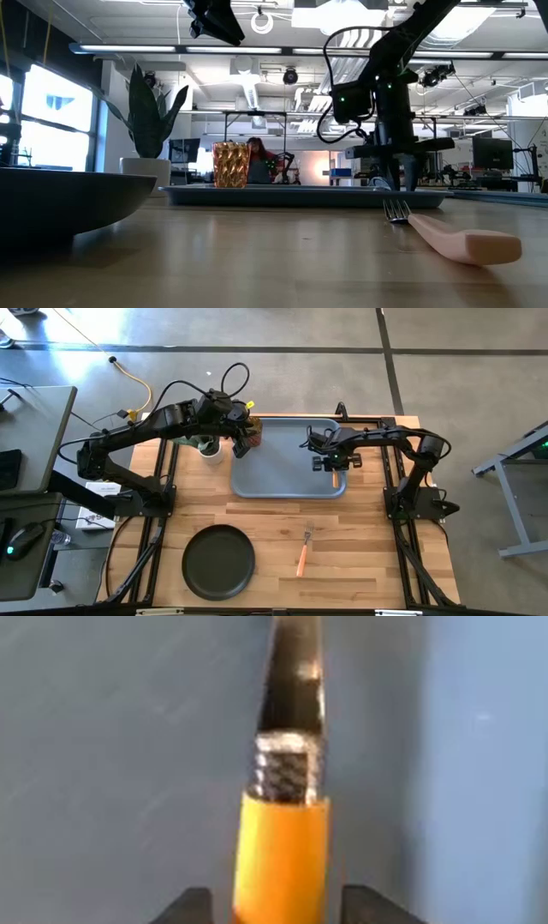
the spoon at x=281, y=838 distance from lens: 0.100 m
Distance (the surface at x=213, y=693, the spoon at x=281, y=838): 0.025 m
the surface at x=317, y=764 distance from lens: 0.101 m
